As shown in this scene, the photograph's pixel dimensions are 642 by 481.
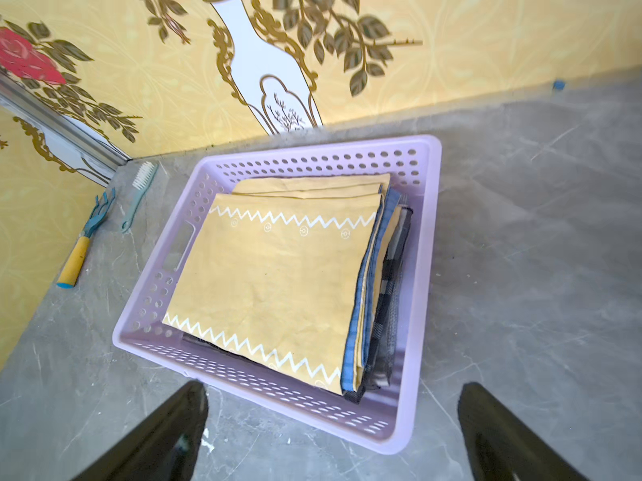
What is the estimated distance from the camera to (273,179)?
36.9cm

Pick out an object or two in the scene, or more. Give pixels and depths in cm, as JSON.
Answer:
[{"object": "pillowcase", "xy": [280, 283], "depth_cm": 29.3}, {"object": "basket", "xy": [423, 249], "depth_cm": 22.3}]

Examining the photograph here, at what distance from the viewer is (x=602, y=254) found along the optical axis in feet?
0.796

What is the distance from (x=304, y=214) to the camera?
0.316 metres

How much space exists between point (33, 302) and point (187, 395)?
2.576 feet

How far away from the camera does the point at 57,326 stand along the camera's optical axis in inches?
20.25

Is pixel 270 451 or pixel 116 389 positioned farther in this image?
pixel 116 389

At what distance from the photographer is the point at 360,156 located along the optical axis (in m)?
0.311

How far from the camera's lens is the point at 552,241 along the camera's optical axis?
26.2 centimetres

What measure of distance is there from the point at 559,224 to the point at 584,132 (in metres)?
0.115

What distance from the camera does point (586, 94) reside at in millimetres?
310

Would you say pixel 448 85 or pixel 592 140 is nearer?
pixel 592 140

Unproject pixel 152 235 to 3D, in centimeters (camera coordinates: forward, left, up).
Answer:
(52.4, 32.2, 1.0)

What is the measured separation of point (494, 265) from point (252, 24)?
1.373ft

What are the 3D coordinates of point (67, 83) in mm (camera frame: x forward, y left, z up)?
(541, 499, 288)

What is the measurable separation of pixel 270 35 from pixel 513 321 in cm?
44.3

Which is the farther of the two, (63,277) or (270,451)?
(63,277)

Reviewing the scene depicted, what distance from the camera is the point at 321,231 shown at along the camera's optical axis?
29.8 centimetres
